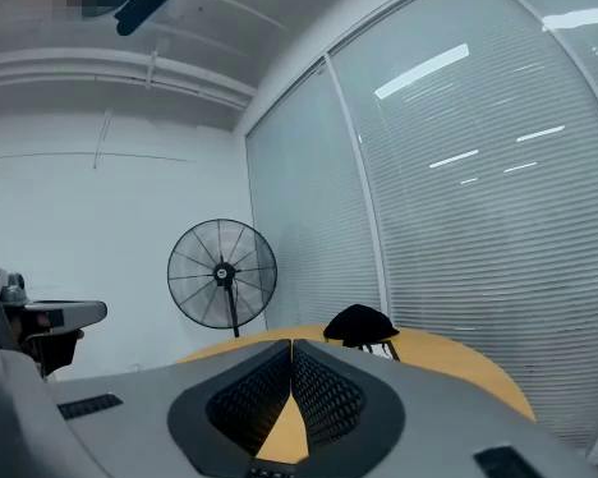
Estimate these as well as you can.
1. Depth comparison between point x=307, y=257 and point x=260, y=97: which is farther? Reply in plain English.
Point x=260, y=97 is farther.
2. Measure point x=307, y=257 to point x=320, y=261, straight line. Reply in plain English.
~0.11 m
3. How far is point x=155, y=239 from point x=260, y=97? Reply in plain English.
approx 1.59 m
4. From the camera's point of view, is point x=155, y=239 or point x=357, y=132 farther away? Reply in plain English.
Point x=155, y=239 lies farther out.
